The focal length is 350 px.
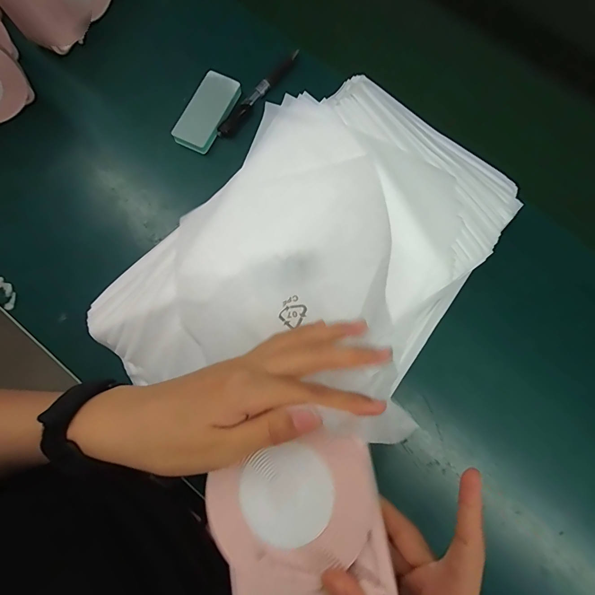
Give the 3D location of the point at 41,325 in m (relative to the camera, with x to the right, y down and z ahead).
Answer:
(-0.264, 0.028, 0.364)

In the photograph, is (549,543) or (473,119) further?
(473,119)

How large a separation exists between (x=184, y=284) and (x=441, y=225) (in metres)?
0.244

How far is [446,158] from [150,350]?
347 mm

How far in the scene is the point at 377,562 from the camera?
0.663ft

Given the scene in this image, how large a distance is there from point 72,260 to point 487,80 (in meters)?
0.644

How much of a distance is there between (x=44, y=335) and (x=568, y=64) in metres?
0.779

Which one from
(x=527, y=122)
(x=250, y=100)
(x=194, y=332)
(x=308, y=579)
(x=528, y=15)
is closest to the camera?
(x=308, y=579)

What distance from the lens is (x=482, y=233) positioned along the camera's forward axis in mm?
338

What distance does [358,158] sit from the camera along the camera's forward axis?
327 mm

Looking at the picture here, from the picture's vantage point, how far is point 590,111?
53.2 cm

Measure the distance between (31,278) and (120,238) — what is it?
10.2cm

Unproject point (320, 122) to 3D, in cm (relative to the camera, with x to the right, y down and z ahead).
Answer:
(2.2, -16.5, 33.3)

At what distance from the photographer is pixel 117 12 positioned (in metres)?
0.450

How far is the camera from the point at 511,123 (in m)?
0.574

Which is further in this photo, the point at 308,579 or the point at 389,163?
the point at 389,163

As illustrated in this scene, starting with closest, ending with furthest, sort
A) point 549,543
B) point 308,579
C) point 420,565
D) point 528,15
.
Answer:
point 308,579, point 420,565, point 549,543, point 528,15

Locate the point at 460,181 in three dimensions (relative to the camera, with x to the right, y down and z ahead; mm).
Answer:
(159, -113, 346)

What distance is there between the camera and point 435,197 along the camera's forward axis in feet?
1.100

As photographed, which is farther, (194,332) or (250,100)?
(250,100)

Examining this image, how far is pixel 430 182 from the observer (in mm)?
338

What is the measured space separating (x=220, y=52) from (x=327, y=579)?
0.629m

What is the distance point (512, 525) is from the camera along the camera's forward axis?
327 millimetres
